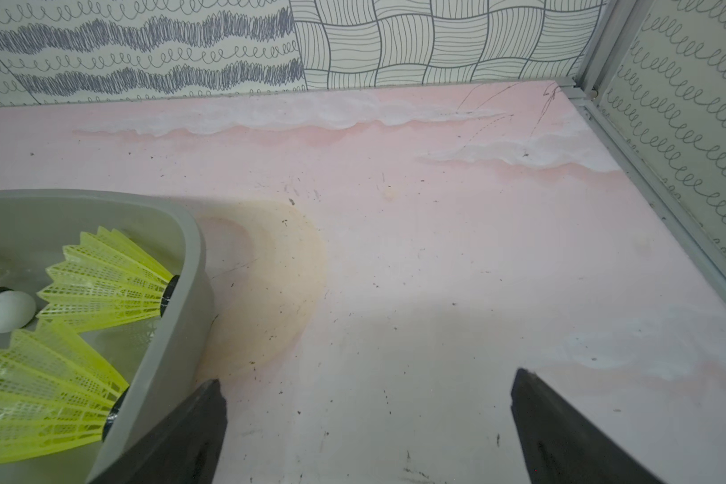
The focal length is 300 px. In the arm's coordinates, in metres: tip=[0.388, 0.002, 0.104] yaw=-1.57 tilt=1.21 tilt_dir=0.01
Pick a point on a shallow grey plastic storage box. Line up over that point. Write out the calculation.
Shallow grey plastic storage box: pixel (49, 218)
Where the gripper would land: (374, 444)
Error right in the image ≈ -0.233 m
Error up in the image ≈ 0.119 m
Image right, in the arm's axes = (cos(yaw), sin(yaw)) = (cos(-1.57), sin(-1.57)) = (0.001, -1.000)
Image up, in the arm's axes = (-sin(yaw), cos(yaw)) = (1.000, 0.001)
Move = error right × image right + error up × image up = -0.233 × (0.001, -1.000) + 0.119 × (1.000, 0.001) = (0.119, 0.233) m
New position = tip + move = (0.388, 0.002) + (0.119, 0.233) = (0.507, 0.235) m
Distance to move = √(0.119² + 0.233²) = 0.262 m
Lined up before the move (within 0.02 m)? 0.262 ≥ 0.02, so no
